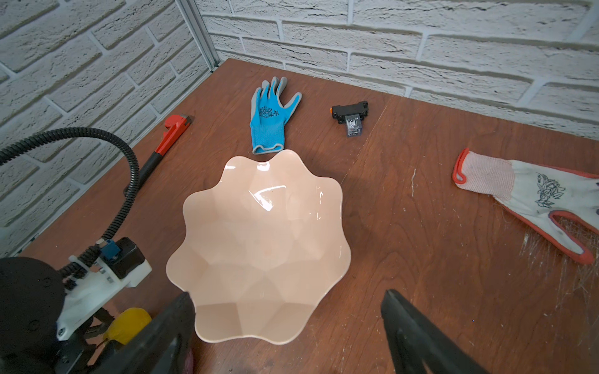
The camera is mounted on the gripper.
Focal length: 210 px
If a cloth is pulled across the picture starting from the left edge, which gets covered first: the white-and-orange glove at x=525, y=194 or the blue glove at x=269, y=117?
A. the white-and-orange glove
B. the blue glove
B
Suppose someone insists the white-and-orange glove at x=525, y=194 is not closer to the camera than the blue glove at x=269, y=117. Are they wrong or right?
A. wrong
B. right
A
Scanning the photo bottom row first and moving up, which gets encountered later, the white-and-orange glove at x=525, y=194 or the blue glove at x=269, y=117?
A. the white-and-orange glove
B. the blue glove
B
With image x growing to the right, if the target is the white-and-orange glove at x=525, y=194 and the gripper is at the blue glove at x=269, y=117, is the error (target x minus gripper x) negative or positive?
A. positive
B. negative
A
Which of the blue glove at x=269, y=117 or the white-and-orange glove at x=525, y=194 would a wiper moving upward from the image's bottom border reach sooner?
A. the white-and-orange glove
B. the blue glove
A
